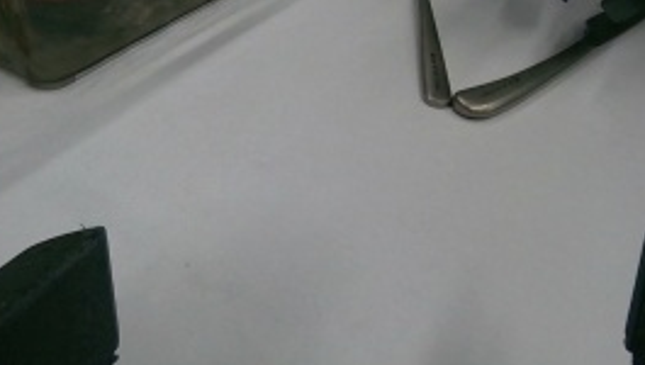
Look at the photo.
What's the straight distance from the fork near (429, 30) over to the spot at pixel (502, 98)? A rough figure will do.
=> Approximately 60 mm.
So how far is the spot at pixel (200, 268) from the knife near (524, 76)? A rough figure will do.
=> It's about 187 mm.
Depth of the knife near (524, 76) from the viewer? A rough figure will do.
=> It's 262 mm away.
What's the spatial distance between the spot at pixel (35, 79) and the spot at pixel (410, 324)? A rough figure will do.
=> It's about 170 mm.
From the camera, how far is the fork near (429, 30)? A rough figure will do.
=> I'd say 279 mm.
